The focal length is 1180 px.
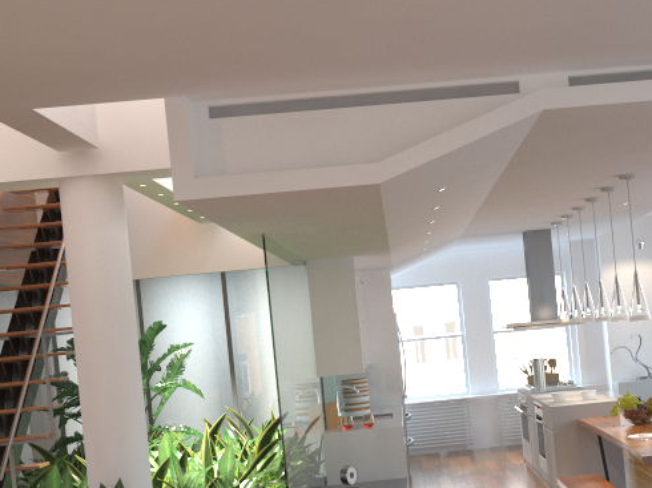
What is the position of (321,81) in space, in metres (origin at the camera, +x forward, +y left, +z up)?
(5.10, 0.01, 0.68)

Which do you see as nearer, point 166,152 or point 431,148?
point 431,148

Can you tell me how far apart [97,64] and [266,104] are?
100 cm

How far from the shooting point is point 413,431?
14857 mm

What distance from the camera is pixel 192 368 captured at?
1064 cm

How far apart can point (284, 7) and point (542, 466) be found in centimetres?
794

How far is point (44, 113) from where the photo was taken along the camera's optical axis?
5.42m

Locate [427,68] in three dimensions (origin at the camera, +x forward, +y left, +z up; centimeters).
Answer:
(498, -43, 73)

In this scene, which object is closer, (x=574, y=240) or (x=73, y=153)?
(x=73, y=153)

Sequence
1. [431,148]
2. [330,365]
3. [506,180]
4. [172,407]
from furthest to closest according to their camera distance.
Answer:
[172,407], [330,365], [506,180], [431,148]

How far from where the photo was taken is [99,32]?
4.09 meters

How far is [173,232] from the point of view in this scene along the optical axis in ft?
34.9

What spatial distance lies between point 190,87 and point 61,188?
1662 mm

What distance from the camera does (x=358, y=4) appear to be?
3.95m

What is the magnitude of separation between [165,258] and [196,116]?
542 cm

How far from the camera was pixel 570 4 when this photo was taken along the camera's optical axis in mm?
4113

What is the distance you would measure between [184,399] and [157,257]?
1.28 metres

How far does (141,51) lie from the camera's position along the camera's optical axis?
4.37 m

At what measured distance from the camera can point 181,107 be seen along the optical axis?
520 cm

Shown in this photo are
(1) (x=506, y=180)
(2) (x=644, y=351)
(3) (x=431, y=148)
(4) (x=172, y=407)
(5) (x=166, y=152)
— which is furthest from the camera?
(2) (x=644, y=351)

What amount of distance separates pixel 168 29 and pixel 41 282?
5.30 m

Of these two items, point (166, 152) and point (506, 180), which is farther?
point (506, 180)

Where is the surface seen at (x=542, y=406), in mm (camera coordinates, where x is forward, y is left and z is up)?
(10608, -1972, -1481)
